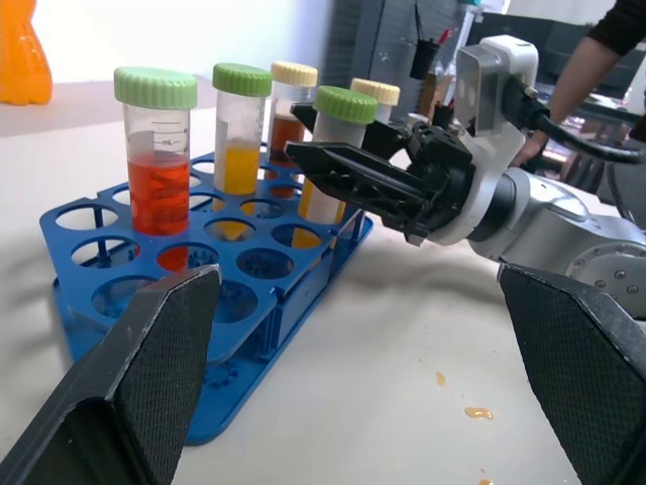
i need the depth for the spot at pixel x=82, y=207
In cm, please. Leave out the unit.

21.4

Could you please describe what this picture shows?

A blue rack of capped tubes with red, orange and yellow contents stands on a white table, with a robot arm reaching in from the right and dark gripper fingers in the foreground.

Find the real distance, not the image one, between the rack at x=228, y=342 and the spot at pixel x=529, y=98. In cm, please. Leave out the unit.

16.9

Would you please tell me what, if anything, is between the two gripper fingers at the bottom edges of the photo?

The two fingers are wide open and are not gripping anything.

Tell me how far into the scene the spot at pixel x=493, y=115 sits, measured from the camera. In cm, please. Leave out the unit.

20.3

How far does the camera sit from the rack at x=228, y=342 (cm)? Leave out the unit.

14.4

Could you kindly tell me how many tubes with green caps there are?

There are three tubes with green caps.

